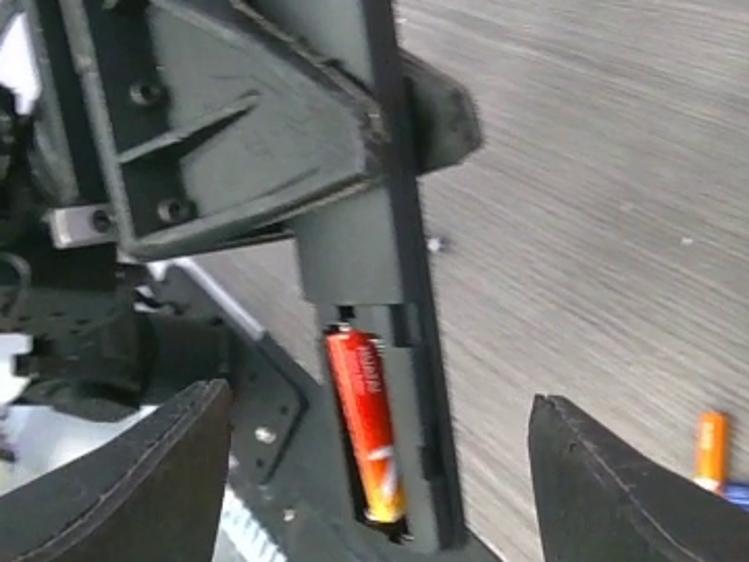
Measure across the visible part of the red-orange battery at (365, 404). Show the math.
Actual span ≈ 4.3 cm
Endpoints: (347, 330), (394, 522)
Span in the image = sqrt((394 - 347)^2 + (522 - 330)^2) = 198 px
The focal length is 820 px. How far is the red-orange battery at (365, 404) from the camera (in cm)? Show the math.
Depth = focal length * actual span / span in the image = 820 * 4.3 / 198 = 17.8 cm
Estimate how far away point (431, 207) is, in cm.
45.3
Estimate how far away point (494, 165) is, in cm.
42.5
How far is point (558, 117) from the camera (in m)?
0.40
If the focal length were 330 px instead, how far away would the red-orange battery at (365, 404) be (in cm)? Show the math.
Depth = focal length * actual span / span in the image = 330 * 4.3 / 198 = 7.2 cm
